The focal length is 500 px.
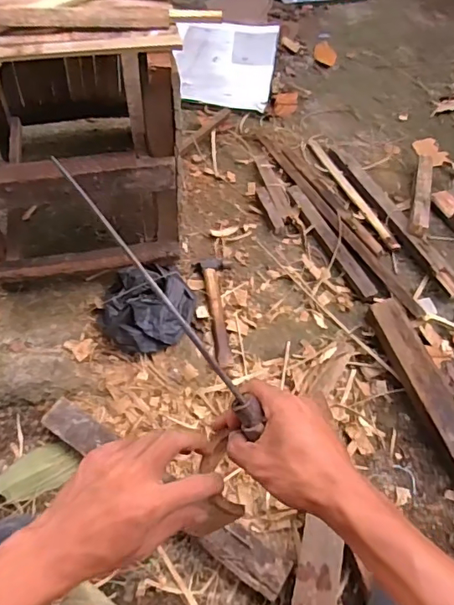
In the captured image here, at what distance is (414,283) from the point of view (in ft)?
3.415

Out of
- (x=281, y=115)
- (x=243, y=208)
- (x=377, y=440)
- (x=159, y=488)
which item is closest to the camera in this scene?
(x=159, y=488)

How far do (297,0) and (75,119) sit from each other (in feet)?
2.896

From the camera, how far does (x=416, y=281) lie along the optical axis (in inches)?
40.87

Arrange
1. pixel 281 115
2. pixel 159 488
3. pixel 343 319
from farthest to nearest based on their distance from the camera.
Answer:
pixel 281 115 → pixel 343 319 → pixel 159 488

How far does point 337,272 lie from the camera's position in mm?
1031

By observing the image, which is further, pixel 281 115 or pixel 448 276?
pixel 281 115

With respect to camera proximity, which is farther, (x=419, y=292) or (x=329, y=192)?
(x=329, y=192)

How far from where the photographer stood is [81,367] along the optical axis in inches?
35.37

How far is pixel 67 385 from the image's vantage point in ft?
2.918

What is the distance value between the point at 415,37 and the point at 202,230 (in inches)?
40.37

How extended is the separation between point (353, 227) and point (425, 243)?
0.494ft

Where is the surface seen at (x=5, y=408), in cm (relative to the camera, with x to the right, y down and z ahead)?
(-39.8, 19.0, 88.4)

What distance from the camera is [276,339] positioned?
95.8cm

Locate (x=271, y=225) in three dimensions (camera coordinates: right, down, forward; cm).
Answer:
(10.0, -17.1, 110.9)

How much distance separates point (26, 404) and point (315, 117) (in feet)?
3.282

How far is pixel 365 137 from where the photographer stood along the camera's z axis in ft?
4.259

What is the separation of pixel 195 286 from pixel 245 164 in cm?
38.4

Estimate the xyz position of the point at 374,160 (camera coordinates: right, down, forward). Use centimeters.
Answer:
(36.8, -35.6, 125.3)

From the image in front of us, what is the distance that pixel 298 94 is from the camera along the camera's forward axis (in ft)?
4.489

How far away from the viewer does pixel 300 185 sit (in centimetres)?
117.0

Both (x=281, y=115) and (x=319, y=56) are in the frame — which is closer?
(x=281, y=115)

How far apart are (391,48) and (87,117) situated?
0.943 meters
